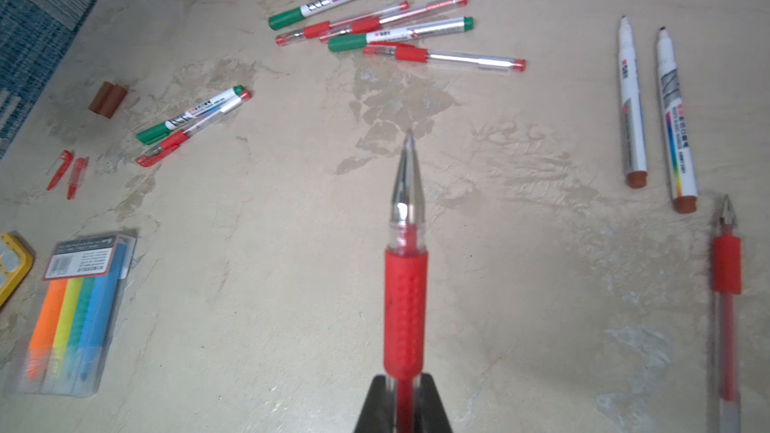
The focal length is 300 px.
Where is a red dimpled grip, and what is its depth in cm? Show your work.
Position in the image: (726, 245)
Opposite edges: (727, 235), (727, 292)
Span in pixels = 292 - 235 = 57 px
Actual span ~ 2.9 cm
Distance = focal length * actual span / span in pixels = 300 * 2.9 / 57 = 15.3 cm
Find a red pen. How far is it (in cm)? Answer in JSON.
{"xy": [65, 158], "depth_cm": 38.3}
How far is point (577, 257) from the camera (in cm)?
19.3
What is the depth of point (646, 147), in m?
0.201
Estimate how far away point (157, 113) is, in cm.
36.4
